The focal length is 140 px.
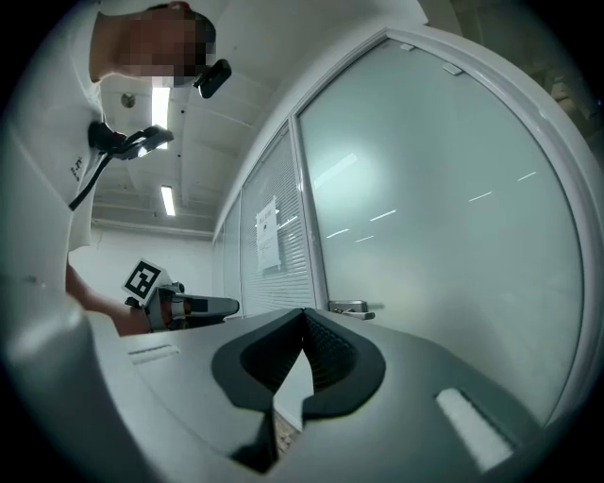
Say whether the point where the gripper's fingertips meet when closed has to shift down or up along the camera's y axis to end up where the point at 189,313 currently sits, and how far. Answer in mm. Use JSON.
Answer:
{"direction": "down", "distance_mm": 57}

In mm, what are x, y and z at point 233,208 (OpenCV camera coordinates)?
(-1047, -454, 1976)

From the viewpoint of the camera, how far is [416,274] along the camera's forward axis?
0.346m

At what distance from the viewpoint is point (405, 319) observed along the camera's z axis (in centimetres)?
34.8

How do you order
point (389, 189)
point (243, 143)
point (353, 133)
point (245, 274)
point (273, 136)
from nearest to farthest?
point (389, 189), point (353, 133), point (273, 136), point (245, 274), point (243, 143)

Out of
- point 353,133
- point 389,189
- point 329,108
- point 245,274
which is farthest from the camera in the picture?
point 245,274

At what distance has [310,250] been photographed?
633 mm

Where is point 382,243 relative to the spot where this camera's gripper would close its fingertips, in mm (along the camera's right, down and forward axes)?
(269, -35, 330)

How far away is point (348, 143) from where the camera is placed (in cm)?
56.0

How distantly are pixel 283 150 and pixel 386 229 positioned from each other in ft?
3.000

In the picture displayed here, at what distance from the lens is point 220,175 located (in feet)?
8.986

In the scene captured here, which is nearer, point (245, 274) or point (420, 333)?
point (420, 333)

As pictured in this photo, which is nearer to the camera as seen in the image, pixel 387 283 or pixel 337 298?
pixel 387 283

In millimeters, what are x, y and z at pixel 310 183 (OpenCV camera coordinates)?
(39, -294, 731)

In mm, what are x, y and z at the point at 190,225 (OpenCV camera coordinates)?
(-3479, -380, 3680)

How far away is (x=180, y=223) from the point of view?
3533mm

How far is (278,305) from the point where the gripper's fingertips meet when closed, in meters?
0.788

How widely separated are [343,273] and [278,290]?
444mm

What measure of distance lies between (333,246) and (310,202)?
0.830 ft

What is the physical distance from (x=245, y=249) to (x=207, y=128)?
2.166 meters

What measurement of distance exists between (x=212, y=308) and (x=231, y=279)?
1790 mm

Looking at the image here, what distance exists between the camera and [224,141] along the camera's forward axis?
6.575 ft

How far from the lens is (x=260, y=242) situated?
41.08 inches

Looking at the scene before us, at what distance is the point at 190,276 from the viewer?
3554 mm

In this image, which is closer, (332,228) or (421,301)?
(421,301)

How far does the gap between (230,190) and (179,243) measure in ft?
10.074

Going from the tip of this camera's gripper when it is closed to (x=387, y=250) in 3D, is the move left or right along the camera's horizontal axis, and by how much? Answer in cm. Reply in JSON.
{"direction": "right", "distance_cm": 27.9}
